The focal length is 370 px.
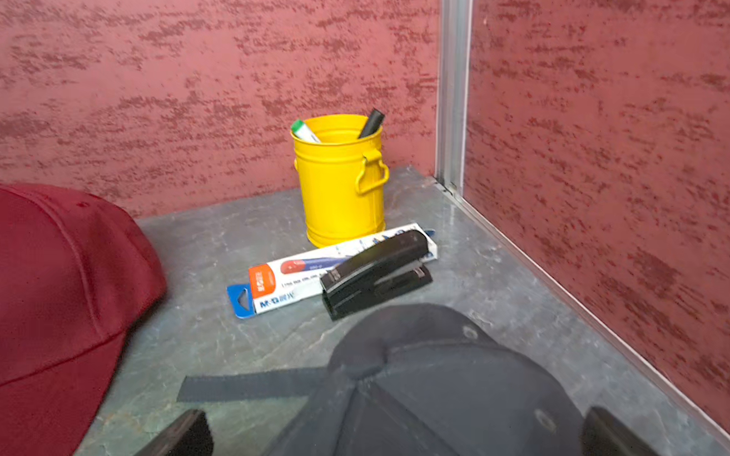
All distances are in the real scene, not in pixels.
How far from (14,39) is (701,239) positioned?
2.093 feet

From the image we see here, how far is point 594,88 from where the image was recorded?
0.317 m

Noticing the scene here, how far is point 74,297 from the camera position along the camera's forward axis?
287 mm

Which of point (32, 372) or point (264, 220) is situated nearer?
point (32, 372)

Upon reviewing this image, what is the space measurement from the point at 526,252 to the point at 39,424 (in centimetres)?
47.0

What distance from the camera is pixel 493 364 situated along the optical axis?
0.143 meters

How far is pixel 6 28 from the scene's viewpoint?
0.393m

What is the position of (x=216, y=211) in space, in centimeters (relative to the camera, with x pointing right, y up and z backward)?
(-19.3, 2.0, -50.9)

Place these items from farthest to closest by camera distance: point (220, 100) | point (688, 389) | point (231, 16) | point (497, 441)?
1. point (220, 100)
2. point (231, 16)
3. point (688, 389)
4. point (497, 441)

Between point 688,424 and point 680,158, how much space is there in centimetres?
16.9

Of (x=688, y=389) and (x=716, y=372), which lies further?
(x=688, y=389)

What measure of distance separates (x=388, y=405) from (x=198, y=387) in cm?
20.8

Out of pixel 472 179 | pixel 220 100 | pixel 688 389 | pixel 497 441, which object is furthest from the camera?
pixel 472 179

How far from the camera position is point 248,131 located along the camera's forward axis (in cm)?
49.8

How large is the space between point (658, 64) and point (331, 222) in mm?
306

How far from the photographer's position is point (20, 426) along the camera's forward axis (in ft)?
0.832

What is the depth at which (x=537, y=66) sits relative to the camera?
15.02 inches

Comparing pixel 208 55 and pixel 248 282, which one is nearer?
pixel 248 282

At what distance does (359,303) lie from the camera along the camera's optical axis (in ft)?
1.083

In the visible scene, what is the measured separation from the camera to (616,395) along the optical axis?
0.246m

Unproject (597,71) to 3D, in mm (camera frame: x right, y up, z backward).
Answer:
(204, 128, -311)

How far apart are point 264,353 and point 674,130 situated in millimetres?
349

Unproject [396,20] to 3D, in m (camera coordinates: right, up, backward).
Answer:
(0.043, 0.257, -0.490)
